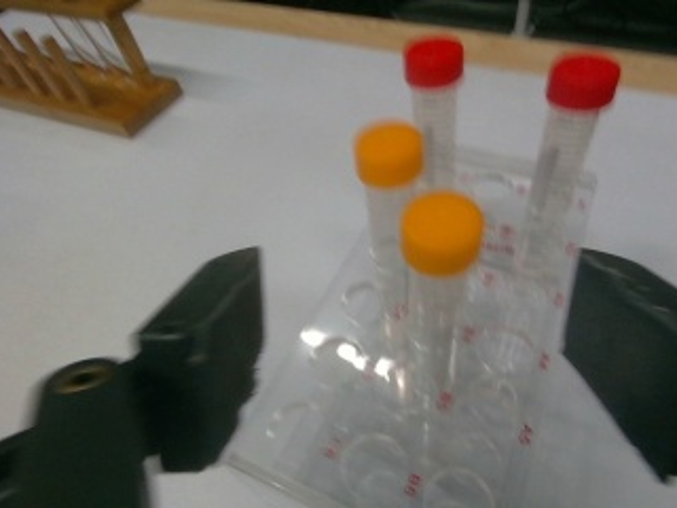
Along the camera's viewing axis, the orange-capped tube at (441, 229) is 109 mm out.
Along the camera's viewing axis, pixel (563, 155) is 155 mm out.
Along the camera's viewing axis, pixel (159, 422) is 73 mm out.
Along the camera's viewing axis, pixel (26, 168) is 369 mm out.
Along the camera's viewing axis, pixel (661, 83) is 363 mm out.
